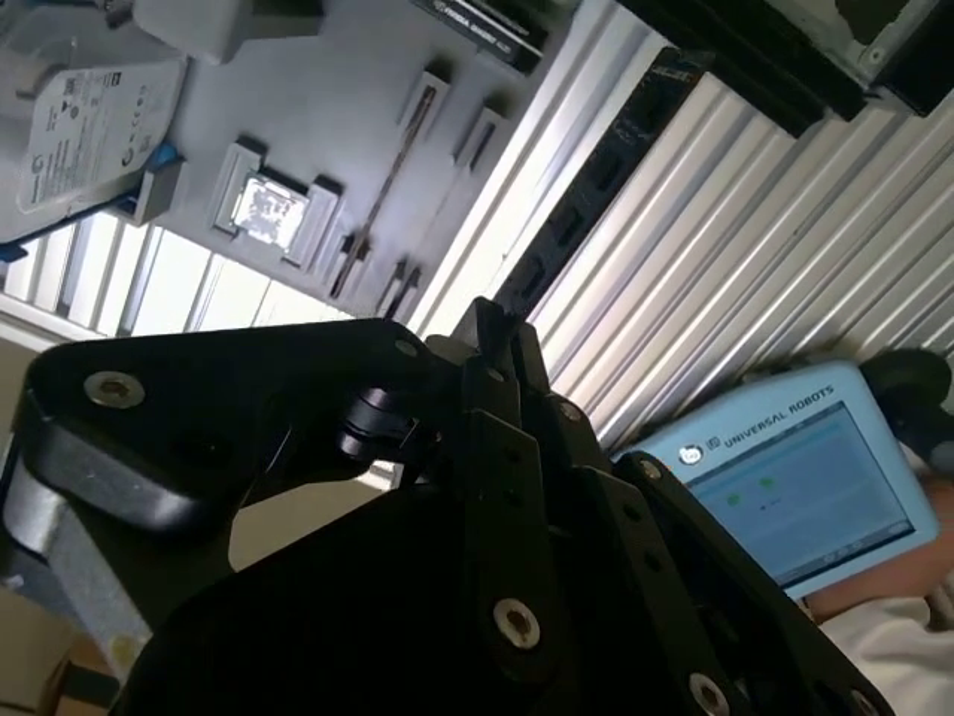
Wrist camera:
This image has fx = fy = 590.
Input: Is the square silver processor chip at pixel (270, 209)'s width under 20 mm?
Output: No.
